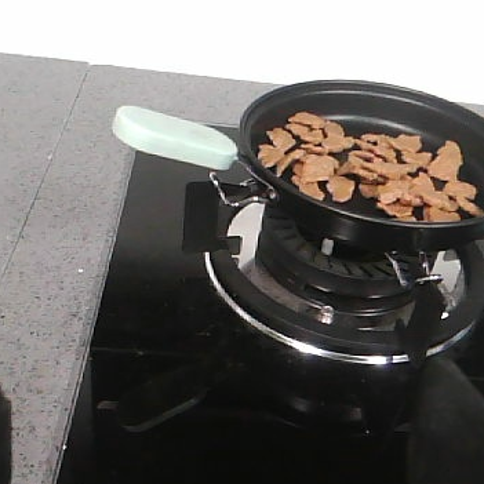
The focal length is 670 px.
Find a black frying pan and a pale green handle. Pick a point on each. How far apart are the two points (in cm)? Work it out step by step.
Black frying pan: pixel (364, 106), depth: about 45.3 cm
Pale green handle: pixel (153, 133), depth: about 31.1 cm
Gap in the image plane: about 13.4 cm
Depth gap = 45.3 - 31.1 = 14.2 cm
Distance = sqrt(gap in the image plane^2 + depth gap^2) = sqrt(13.4^2 + 14.2^2) = 19.5 cm
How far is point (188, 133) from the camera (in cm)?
32.7
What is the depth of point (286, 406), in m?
0.345
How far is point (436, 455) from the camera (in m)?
0.100
